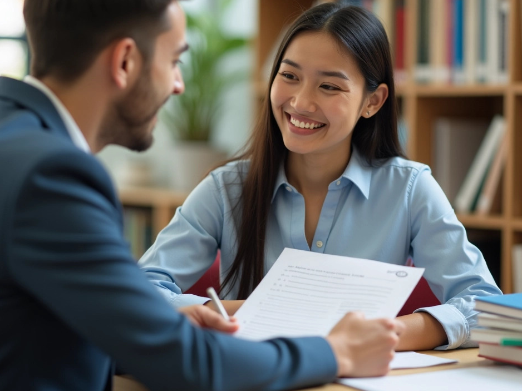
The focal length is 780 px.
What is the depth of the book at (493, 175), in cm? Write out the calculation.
Edge pixels: (506, 135), (477, 214)
Physical span ≈ 30.9 cm
Span in pixels = sqrt((506 - 477)^2 + (214 - 135)^2) = 84 px
Depth = focal length * physical span / span in pixels = 780 * 30.9 / 84 = 286.9 cm
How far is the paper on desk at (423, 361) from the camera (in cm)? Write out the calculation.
Edge pixels: (389, 364), (457, 361)
Physical span ≈ 11.7 cm
Span in pixels = sqrt((457 - 389)^2 + (364 - 361)^2) = 68 px
Depth = focal length * physical span / span in pixels = 780 * 11.7 / 68 = 134.2 cm
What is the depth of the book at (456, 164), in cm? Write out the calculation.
Edge pixels: (487, 121), (450, 202)
Physical span ≈ 34.6 cm
Span in pixels = sqrt((487 - 450)^2 + (202 - 121)^2) = 89 px
Depth = focal length * physical span / span in pixels = 780 * 34.6 / 89 = 303.2 cm
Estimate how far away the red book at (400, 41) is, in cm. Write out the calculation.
Edge pixels: (399, 5), (399, 70)
Physical span ≈ 26.2 cm
Span in pixels = 70 - 5 = 65 px
Depth = focal length * physical span / span in pixels = 780 * 26.2 / 65 = 314.4 cm
